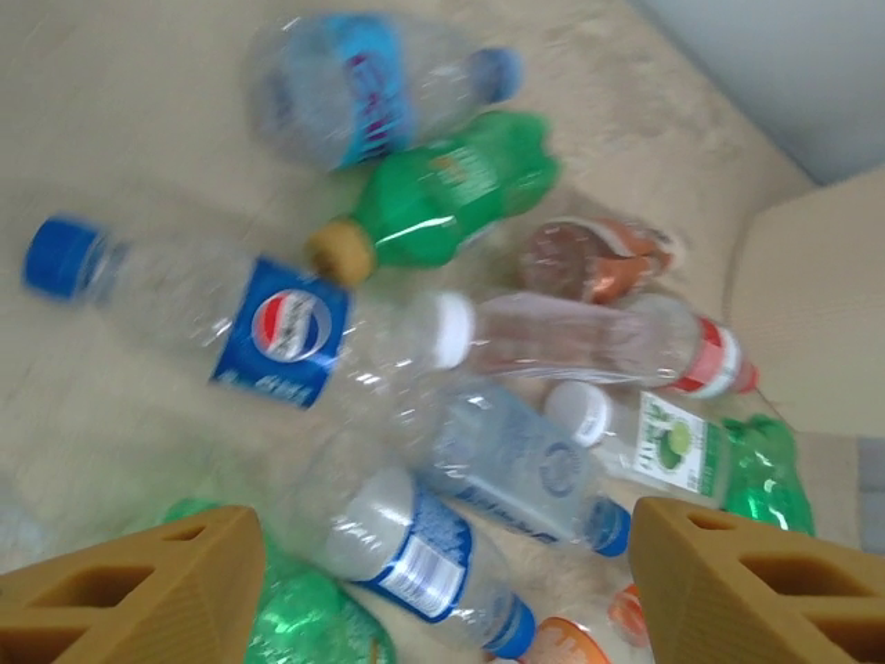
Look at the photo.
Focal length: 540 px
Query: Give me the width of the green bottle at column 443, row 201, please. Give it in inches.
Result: 2.1 in.
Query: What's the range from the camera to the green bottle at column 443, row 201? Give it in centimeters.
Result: 25.7 cm.
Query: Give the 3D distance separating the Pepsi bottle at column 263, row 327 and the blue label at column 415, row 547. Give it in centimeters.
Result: 11.0 cm.
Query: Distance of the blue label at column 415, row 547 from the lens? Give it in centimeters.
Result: 22.5 cm.
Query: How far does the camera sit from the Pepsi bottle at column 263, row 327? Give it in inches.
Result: 8.0 in.
